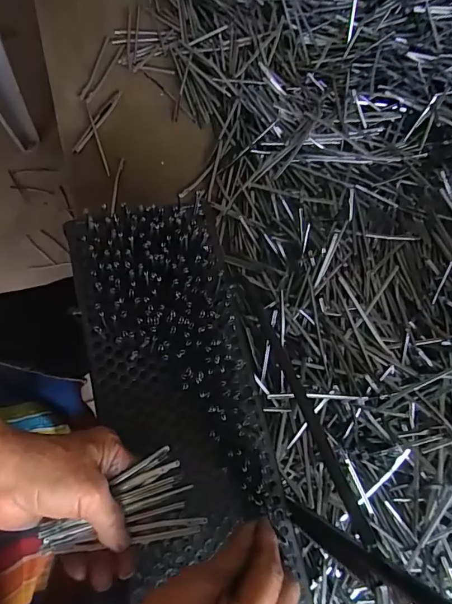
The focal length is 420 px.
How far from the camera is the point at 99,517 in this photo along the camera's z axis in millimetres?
283

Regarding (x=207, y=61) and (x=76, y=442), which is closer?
(x=76, y=442)

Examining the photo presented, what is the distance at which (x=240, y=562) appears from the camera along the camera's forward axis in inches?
11.06

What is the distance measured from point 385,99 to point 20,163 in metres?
0.884

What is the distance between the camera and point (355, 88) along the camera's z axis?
552mm

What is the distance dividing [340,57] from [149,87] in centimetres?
26.5

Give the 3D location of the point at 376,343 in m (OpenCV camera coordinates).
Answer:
(0.154, 0.042, 0.434)

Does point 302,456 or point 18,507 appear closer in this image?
point 18,507

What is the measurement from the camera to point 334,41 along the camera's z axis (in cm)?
58.6

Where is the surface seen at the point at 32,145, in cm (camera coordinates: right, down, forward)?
(-48.6, -39.4, 106.4)

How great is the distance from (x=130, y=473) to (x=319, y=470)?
18.6cm

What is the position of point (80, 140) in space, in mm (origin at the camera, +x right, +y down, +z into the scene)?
(-177, -195, 513)

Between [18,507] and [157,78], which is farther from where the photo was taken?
[157,78]

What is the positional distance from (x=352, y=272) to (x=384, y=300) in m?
0.045

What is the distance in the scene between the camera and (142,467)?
1.055ft

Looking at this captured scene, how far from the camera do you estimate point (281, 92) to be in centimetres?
54.8

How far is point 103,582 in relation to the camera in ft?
0.955

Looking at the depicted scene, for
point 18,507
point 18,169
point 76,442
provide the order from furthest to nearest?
1. point 18,169
2. point 76,442
3. point 18,507

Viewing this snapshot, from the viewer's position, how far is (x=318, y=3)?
58.6 centimetres

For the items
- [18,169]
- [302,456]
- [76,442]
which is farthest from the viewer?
[18,169]

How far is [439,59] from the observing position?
22.10 inches

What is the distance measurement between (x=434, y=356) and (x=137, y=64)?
515mm

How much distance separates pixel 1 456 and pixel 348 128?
518 mm
